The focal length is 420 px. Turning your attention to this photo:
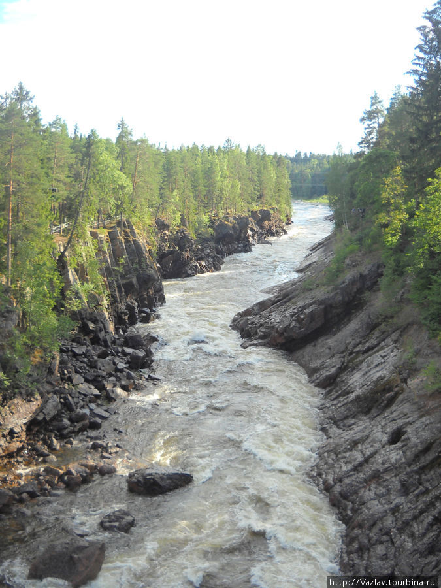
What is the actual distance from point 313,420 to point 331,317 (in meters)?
11.0

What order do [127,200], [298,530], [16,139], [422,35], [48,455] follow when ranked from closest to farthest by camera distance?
[298,530], [48,455], [16,139], [422,35], [127,200]

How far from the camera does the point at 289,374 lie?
30.3 meters

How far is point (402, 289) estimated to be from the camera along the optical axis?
27.7m

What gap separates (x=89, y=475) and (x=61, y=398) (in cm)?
676

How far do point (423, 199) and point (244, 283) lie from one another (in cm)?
2956

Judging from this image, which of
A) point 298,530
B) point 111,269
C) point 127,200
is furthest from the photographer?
point 127,200

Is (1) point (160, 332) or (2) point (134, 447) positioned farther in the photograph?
(1) point (160, 332)

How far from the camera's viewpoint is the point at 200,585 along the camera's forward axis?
13609 millimetres

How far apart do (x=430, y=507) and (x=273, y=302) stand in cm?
2665

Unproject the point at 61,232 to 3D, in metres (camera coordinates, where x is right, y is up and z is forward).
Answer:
(-15.36, 5.89, 40.94)

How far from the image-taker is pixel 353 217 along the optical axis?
5212 cm

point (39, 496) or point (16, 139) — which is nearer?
point (39, 496)

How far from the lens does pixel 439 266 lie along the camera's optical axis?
874 inches

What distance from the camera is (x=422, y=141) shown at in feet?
106

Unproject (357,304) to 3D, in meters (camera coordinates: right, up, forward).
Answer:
(10.52, -0.78, 32.56)

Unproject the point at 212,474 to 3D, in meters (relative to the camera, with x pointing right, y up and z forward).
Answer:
(-0.36, -8.28, 19.47)

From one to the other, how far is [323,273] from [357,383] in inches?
611

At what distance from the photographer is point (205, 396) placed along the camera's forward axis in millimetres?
27484

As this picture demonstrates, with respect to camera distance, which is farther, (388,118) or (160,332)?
(388,118)

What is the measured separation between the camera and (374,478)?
17047 mm

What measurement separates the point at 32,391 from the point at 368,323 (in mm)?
21637

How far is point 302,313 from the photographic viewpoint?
111ft
